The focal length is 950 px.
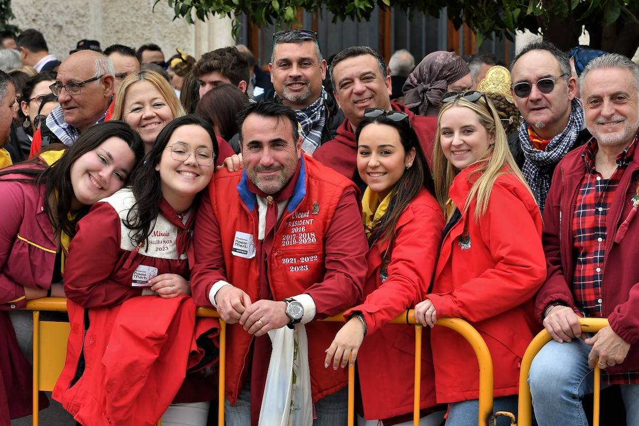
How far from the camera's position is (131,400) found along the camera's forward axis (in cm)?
366

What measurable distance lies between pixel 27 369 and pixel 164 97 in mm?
1430

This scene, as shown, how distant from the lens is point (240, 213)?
387 cm

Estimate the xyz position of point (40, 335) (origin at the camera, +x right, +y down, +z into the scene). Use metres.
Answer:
(-1.19, 0.52, 4.05)

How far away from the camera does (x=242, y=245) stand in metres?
3.80

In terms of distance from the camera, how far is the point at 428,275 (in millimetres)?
3758

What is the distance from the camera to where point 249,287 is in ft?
12.5

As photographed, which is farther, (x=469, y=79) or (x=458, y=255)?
(x=469, y=79)

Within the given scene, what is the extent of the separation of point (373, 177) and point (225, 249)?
0.70 meters

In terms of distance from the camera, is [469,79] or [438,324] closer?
[438,324]

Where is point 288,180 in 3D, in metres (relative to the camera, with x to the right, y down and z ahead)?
(-0.13, -0.13, 3.84)

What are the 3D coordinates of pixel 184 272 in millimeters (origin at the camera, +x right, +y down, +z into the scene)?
(-566, 251, 3969)

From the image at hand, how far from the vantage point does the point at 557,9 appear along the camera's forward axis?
4855mm

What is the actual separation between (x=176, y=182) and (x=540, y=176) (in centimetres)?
164

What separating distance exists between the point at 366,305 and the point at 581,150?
1102 millimetres

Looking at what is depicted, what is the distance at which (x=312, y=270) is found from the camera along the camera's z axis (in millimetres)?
3815

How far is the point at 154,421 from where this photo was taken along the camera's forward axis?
12.1 ft

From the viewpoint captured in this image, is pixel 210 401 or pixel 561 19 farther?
pixel 561 19

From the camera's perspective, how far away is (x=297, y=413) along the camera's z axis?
3711 mm

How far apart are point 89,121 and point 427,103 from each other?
189 cm

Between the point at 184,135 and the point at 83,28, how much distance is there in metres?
6.46
